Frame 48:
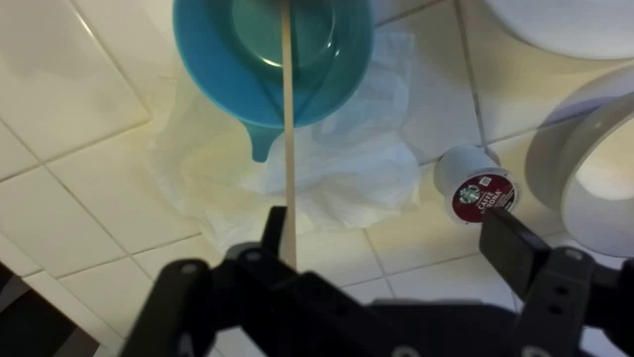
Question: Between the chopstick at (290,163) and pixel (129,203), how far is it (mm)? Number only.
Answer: 196

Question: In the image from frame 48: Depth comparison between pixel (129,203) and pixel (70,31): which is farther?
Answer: pixel (129,203)

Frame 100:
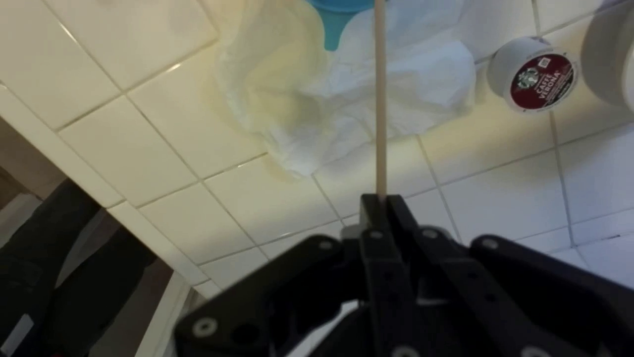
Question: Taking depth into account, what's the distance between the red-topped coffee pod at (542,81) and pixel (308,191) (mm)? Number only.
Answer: 229

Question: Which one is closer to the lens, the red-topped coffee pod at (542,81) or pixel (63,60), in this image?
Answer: red-topped coffee pod at (542,81)

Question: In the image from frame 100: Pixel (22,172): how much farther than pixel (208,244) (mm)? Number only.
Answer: 995

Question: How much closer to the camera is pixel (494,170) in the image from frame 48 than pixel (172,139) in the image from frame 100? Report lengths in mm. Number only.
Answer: 124

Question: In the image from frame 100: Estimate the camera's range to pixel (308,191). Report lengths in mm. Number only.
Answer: 388

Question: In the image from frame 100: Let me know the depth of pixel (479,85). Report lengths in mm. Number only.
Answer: 306

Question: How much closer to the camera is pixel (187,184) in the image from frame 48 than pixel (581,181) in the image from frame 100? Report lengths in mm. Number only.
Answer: 59

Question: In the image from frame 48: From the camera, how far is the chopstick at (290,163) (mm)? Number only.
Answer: 195

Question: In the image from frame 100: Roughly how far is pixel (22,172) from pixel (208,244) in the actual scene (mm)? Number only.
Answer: 1443

